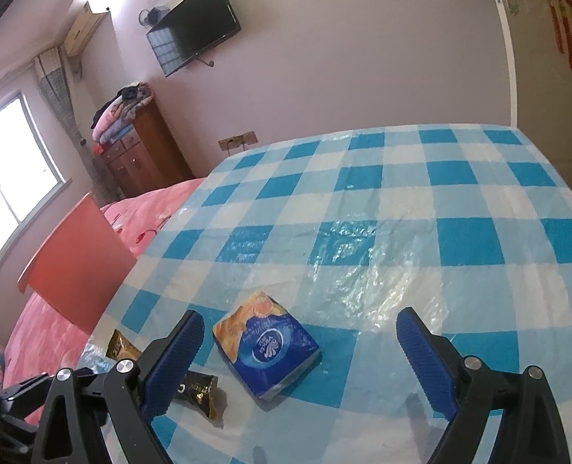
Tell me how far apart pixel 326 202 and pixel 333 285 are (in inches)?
4.56

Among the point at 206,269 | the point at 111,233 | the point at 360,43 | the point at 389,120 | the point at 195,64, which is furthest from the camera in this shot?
the point at 195,64

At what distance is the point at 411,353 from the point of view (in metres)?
0.088

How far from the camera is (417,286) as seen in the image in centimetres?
16.2

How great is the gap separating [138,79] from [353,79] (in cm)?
177.8

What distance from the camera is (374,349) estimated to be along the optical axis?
14.2 centimetres

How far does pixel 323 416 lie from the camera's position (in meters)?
0.121

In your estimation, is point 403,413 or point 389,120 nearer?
point 403,413

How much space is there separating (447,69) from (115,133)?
2.418 m

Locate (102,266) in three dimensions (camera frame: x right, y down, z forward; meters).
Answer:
(-0.286, 0.049, 0.313)

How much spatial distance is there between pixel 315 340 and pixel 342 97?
140.0 centimetres

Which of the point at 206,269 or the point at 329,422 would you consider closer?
the point at 329,422

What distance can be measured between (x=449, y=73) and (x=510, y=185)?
117.2 cm

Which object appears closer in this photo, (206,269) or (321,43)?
(206,269)

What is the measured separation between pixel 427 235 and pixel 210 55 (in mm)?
1739

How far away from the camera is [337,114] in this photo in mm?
1337

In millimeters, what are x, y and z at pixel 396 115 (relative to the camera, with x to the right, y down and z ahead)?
(597, -654, 1186)

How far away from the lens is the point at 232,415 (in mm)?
138

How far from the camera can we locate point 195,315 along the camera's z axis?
0.341ft

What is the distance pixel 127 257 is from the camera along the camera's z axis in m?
0.381

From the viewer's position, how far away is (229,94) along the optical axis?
4.909ft

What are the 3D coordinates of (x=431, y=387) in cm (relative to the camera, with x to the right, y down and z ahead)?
(5.1, 5.6, 6.6)

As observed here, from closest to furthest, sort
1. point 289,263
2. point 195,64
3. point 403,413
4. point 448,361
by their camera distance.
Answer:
point 448,361
point 403,413
point 289,263
point 195,64
